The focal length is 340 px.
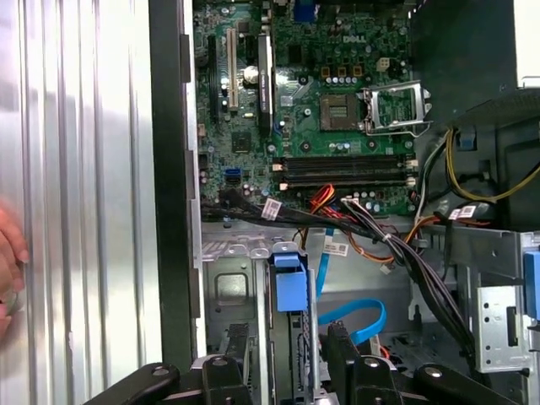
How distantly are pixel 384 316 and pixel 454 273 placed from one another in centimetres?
12.3

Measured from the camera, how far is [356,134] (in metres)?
0.377

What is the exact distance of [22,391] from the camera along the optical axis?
1.209ft

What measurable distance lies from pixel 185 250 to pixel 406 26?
0.360 m

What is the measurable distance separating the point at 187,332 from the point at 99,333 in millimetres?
224

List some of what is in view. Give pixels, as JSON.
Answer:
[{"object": "loose blue flat wire", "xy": [380, 317]}]

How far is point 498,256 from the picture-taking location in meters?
0.260

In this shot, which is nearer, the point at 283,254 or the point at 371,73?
the point at 283,254

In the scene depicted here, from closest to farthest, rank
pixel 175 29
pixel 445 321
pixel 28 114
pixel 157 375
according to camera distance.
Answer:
pixel 157 375 < pixel 175 29 < pixel 445 321 < pixel 28 114

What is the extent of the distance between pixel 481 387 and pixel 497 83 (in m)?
0.254

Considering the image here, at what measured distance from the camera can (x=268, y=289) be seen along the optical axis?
23.2 cm

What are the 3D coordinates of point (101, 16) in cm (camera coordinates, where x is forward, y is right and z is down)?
(37.8, -19.0, -21.6)

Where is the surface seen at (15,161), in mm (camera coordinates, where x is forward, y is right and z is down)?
(370, -282, -50)

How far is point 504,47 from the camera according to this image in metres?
0.256

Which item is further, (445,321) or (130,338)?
(130,338)

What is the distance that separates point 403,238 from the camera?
1.260 feet

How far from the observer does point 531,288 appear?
0.230 meters

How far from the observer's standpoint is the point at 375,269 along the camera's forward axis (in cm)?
39.3
